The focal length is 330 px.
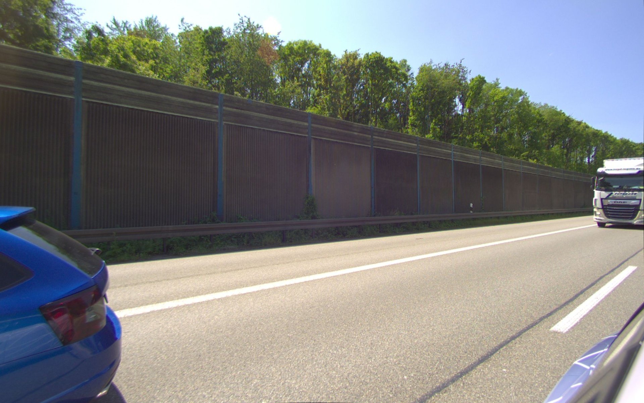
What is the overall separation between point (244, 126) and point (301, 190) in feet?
11.0

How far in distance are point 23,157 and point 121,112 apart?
254 cm

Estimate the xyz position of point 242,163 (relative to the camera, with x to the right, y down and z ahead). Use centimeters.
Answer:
(-273, -119, 1197)

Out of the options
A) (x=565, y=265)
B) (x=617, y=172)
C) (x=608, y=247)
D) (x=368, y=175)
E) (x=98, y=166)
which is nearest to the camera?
(x=565, y=265)

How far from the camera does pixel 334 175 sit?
1492cm

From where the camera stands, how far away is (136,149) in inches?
388

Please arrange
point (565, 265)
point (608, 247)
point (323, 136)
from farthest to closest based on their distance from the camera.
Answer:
point (323, 136)
point (608, 247)
point (565, 265)

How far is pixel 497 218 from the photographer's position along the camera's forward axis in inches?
898

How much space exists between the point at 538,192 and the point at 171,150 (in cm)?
3273

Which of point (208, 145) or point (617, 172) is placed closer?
point (208, 145)

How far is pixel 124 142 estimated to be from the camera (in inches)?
378

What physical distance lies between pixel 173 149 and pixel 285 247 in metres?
4.62

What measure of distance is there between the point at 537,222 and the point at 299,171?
18170 millimetres

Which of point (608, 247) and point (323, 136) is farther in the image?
point (323, 136)

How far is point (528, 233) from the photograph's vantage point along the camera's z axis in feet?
48.7

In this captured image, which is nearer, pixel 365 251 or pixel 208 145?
pixel 365 251

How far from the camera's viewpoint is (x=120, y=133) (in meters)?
9.60

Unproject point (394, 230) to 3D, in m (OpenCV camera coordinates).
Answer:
(3.55, 1.47, 15.34)

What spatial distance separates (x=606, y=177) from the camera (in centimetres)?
1925

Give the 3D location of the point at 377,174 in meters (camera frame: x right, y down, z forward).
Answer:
(3.02, -1.15, 16.80)

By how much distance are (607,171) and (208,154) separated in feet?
71.6

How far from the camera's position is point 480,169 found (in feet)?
78.6

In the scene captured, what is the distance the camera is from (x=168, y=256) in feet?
28.4
